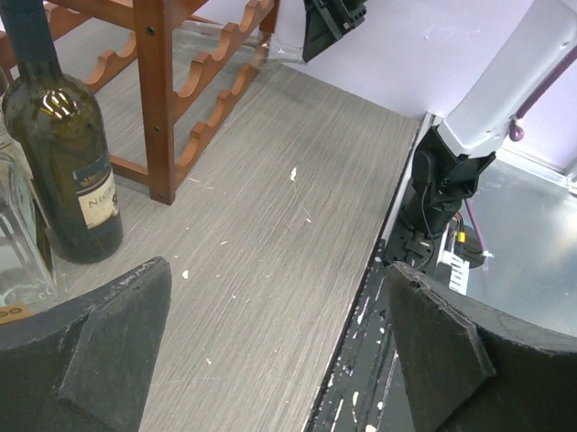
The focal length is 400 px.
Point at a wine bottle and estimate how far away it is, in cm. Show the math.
Location: (50, 104)
Opposite edges: (18, 140), (99, 108)
Apparent span = √((99 − 18)² + (140 − 108)²) = 87 px
Real span ≈ 6.7 cm
Depth = focal length × real span / apparent span = 400 × 6.7 / 87 = 30.8 cm
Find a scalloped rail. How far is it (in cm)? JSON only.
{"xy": [207, 65], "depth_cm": 48.8}
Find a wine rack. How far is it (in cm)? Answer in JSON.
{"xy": [136, 16], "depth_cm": 33.3}
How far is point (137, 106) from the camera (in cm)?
63.5
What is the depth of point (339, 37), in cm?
58.9
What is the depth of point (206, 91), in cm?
69.4
